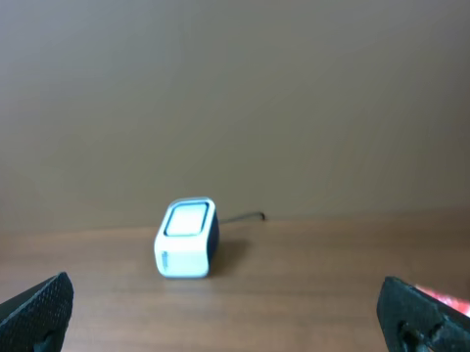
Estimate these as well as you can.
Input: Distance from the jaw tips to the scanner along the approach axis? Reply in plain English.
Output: Something like 34.8 centimetres.
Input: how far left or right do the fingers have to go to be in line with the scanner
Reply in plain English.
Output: Looks like 6.4 centimetres left.
